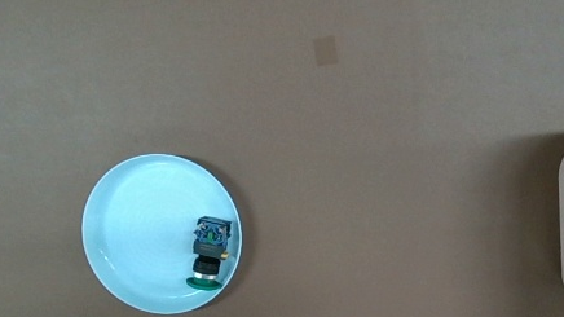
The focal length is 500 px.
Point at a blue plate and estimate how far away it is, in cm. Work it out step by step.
Position in the image: (144, 207)
Endpoints: (153, 154), (170, 314)
Size in pixels = sqrt((170 - 153)^2 + (314 - 154)^2) = 161 px
Physical size ≈ 18.5 cm
Distance from the camera = focal length * physical size / size in pixels = 500 * 18.5 / 161 = 57.5 cm
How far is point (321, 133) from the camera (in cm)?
56.0
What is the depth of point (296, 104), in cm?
55.7
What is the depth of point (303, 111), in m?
0.558
